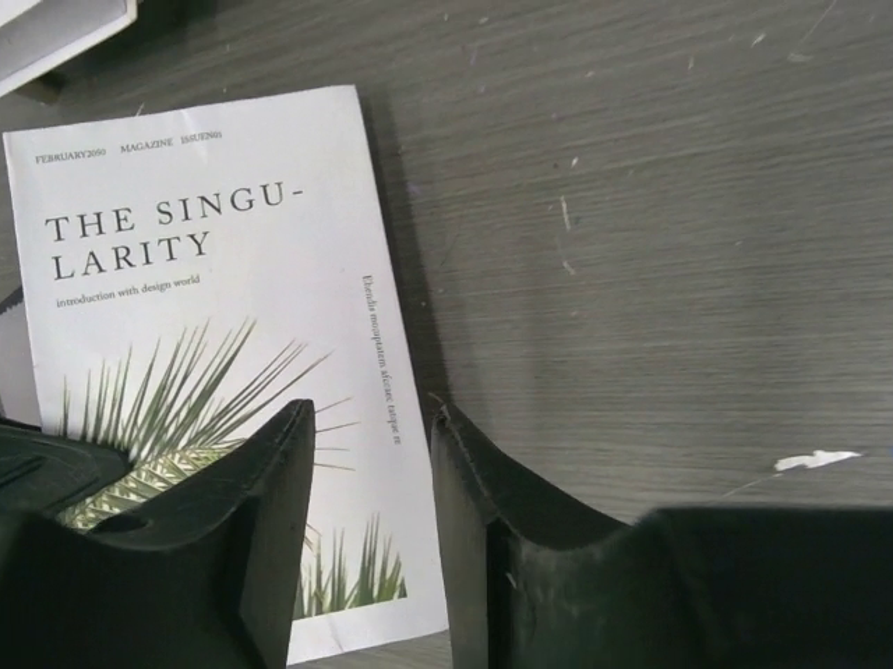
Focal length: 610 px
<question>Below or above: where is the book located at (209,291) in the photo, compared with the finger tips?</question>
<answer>Above</answer>
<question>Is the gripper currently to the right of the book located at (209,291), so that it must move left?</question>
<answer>Yep</answer>
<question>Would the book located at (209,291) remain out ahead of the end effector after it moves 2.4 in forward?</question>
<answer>Yep</answer>
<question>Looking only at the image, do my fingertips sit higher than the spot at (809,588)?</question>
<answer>Yep</answer>
